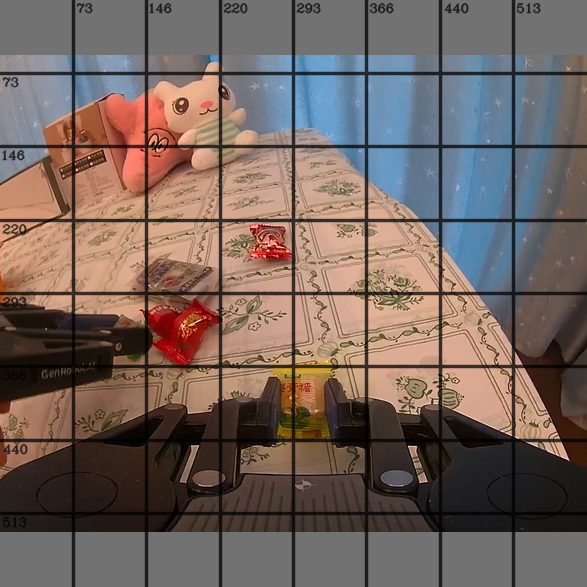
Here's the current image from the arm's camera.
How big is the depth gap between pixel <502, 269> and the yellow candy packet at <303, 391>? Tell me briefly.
It's 74.9 centimetres farther away.
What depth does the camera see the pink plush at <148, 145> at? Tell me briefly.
Approximately 46.7 centimetres.
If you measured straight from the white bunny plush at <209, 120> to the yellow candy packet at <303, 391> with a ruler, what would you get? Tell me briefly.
About 46.3 centimetres apart.
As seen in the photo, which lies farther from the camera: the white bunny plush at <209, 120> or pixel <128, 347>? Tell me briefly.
The white bunny plush at <209, 120> is farther.
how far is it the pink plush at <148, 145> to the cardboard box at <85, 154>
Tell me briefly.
Roughly 13.0 centimetres.
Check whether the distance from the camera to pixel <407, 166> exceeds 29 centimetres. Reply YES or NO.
YES
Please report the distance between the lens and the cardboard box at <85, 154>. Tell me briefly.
It's roughly 45.0 centimetres from the lens.
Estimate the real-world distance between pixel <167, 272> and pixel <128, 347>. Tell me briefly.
The distance is about 8.1 centimetres.
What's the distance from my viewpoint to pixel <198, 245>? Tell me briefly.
It's roughly 31.1 centimetres from the lens.
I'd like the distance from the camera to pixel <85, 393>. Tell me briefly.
About 19.0 centimetres.
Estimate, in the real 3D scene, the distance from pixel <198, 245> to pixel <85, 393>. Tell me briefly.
About 18.0 centimetres, straight-line.
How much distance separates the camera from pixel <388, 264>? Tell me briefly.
The depth is 25.1 centimetres.
